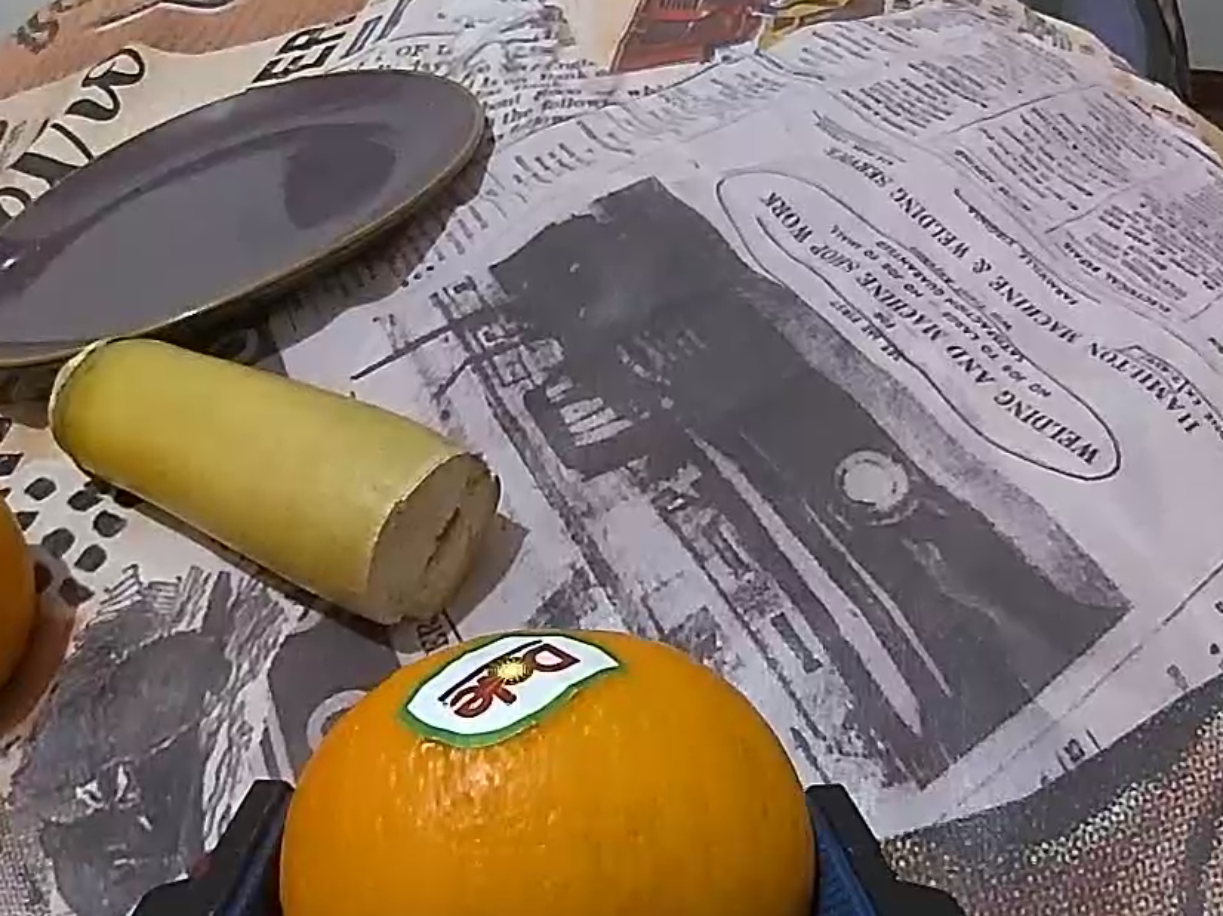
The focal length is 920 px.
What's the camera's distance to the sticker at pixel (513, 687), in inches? About 3.6 in.
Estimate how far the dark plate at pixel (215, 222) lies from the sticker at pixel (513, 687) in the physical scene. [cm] That's roughly 25.9 cm.
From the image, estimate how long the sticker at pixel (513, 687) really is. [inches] Around 0.8 in long.
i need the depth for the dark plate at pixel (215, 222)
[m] Close to 0.284 m.
